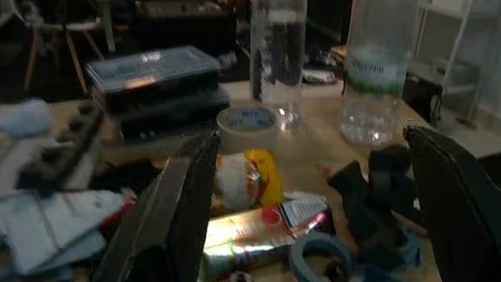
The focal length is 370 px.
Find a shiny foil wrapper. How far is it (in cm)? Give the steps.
Pixel: (247, 240)
Edge pixels: (254, 210), (270, 261)
Span in the image = √((270 − 254)² + (261 − 210)²) = 53 px
Physical span ≈ 4.5 cm
Distance = focal length × physical span / span in the image = 370 × 4.5 / 53 = 31.4 cm
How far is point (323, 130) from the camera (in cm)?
53.9
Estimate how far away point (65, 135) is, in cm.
40.2
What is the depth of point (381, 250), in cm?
28.9
